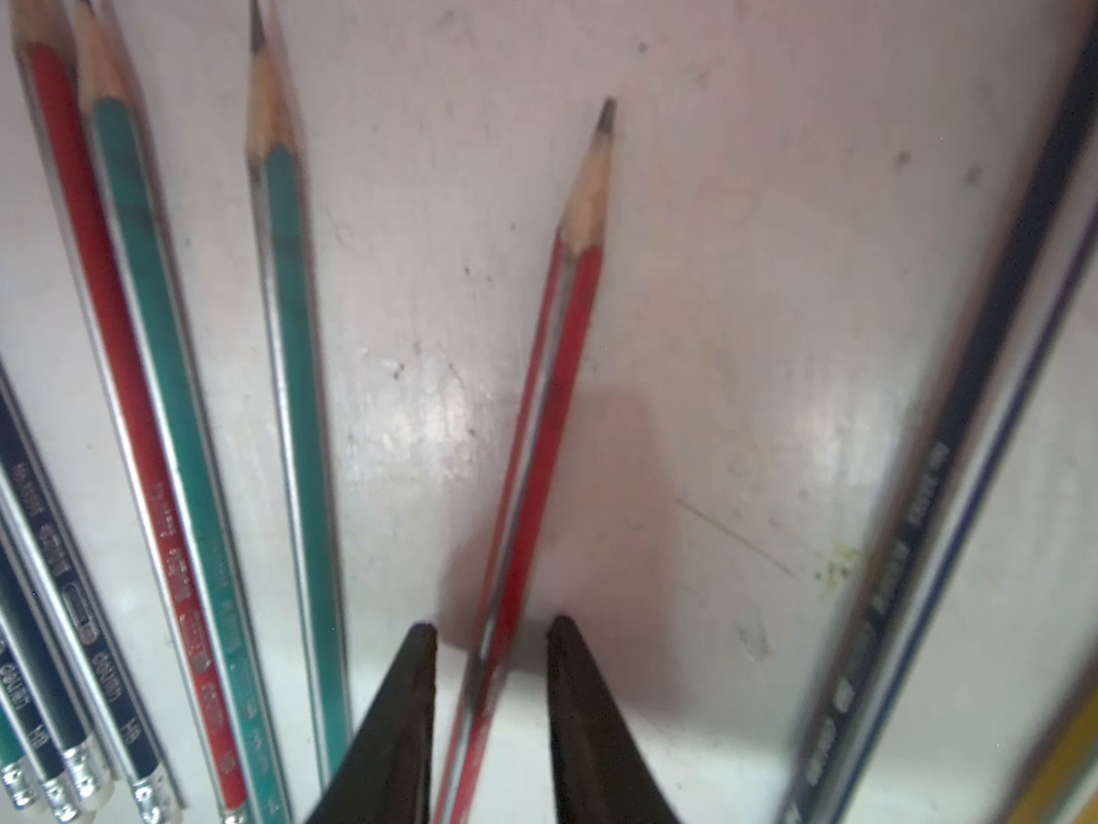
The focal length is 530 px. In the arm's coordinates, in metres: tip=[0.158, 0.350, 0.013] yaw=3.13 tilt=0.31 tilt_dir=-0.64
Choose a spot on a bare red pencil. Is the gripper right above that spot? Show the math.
Bare red pencil: pixel (553, 382)
Where the gripper would land: (503, 642)
Error right in the picture ≈ 0.007 m
Error up in the picture ≈ 0.048 m
Picture right, in the arm's axes = (cos(yaw), sin(yaw)) = (cos(3.13), sin(3.13)) = (-1.000, 0.012)
Picture up, in the arm's axes = (-sin(yaw), cos(yaw)) = (-0.012, -1.000)
Move = error right × picture right + error up × picture up = 0.007 × (-1.000, 0.012) + 0.048 × (-0.012, -1.000) = (-0.008, -0.048) m
Target = tip + move = (0.158, 0.350) + (-0.008, -0.048) = (0.150, 0.302) m
Distance to move = √((-0.008)² + (-0.048)²) = 0.049 m
Lined up (within 0.02 m)? 0.049 ≥ 0.02, so no
